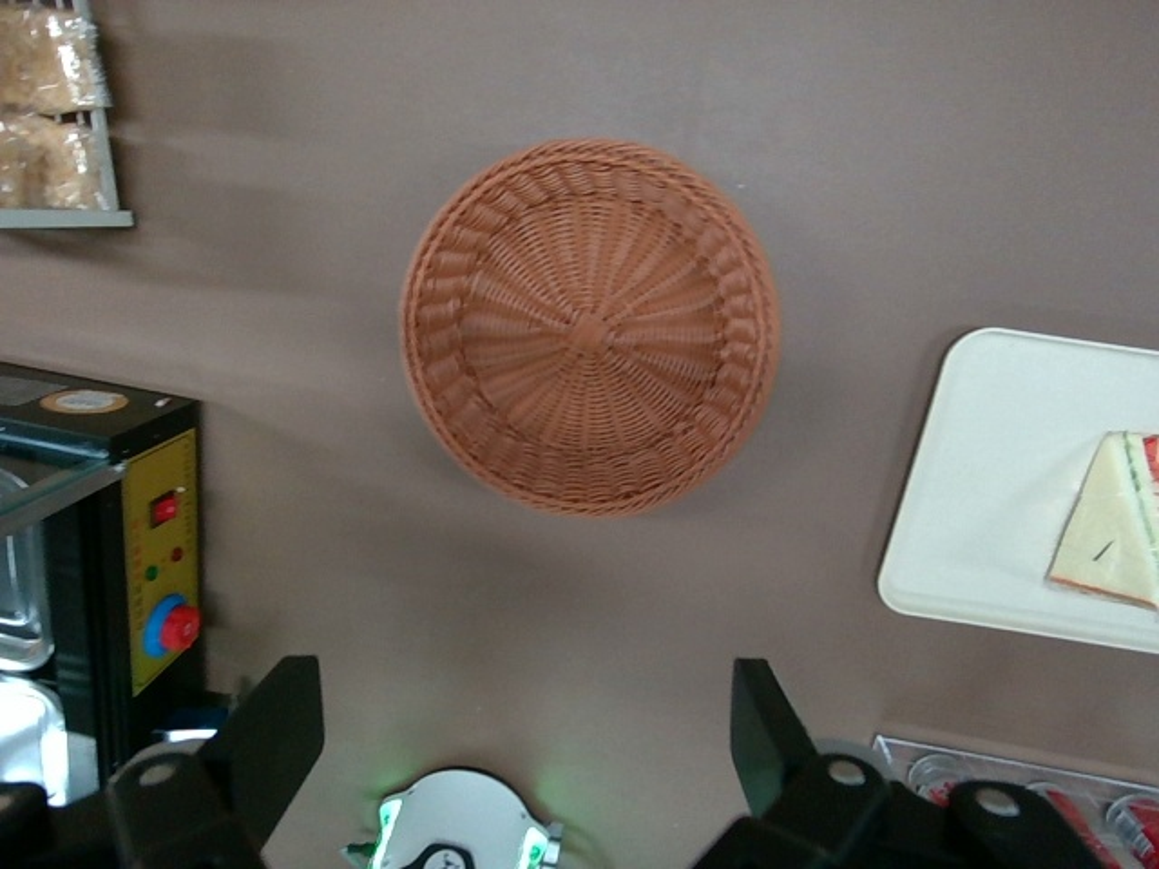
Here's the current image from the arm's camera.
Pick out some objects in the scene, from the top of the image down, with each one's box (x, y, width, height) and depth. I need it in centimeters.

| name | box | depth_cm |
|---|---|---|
| gray wire rack | [0, 0, 134, 230] | 57.1 |
| clear plastic food package | [0, 116, 109, 92] | 54.7 |
| brown wicker basket | [402, 139, 377, 377] | 57.7 |
| white tray | [878, 328, 281, 326] | 58.4 |
| black toaster oven | [0, 364, 205, 440] | 54.6 |
| clear plastic food package | [1049, 431, 110, 177] | 55.8 |
| clear plastic container | [0, 467, 53, 205] | 60.9 |
| clear plastic container | [873, 735, 286, 134] | 67.1 |

